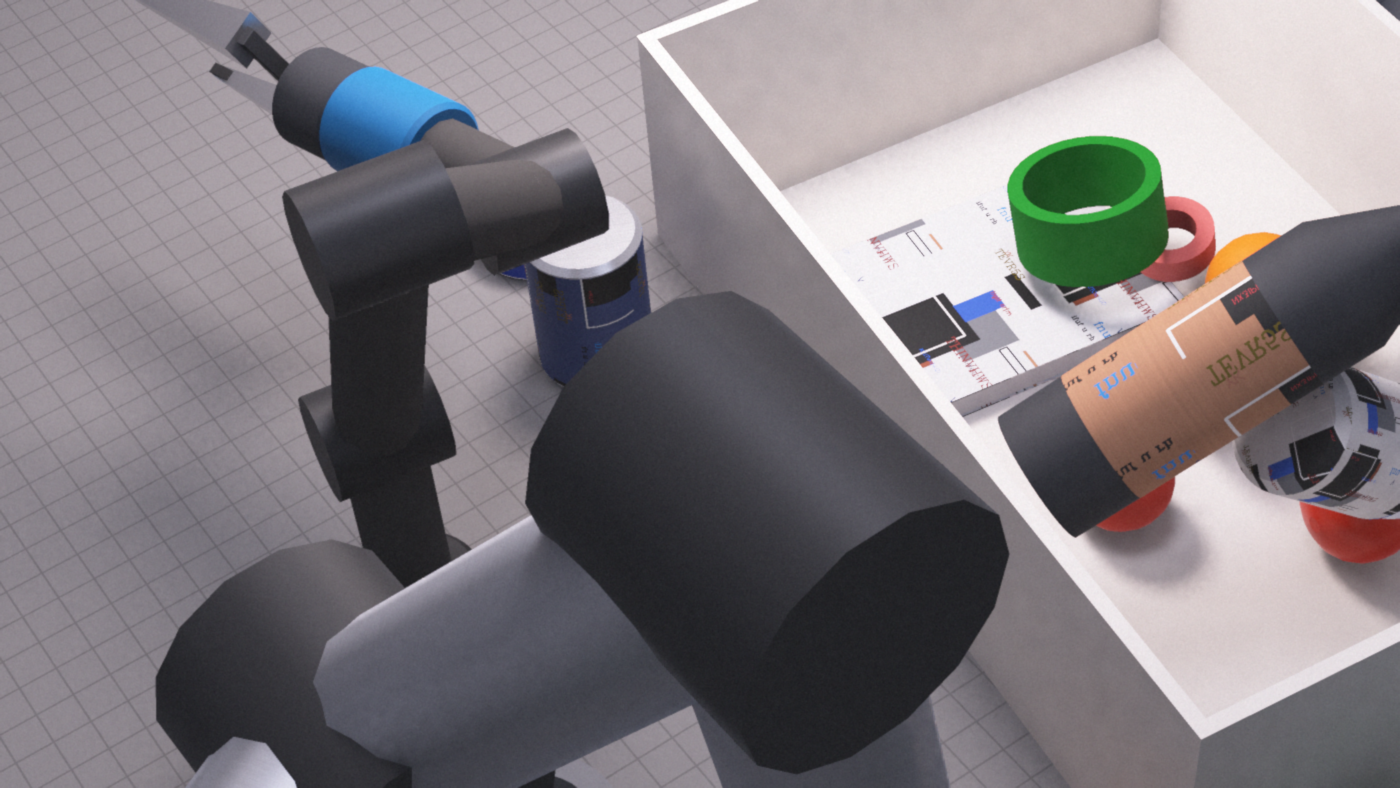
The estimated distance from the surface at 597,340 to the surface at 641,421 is 0.8 m.
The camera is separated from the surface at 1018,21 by 1.7 m.
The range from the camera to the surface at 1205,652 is 1.4 m.
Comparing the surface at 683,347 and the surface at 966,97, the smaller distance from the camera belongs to the surface at 683,347.
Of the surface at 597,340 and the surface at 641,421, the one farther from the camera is the surface at 597,340.
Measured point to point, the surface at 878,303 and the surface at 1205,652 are 0.3 m apart.
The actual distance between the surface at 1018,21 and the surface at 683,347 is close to 0.9 m.
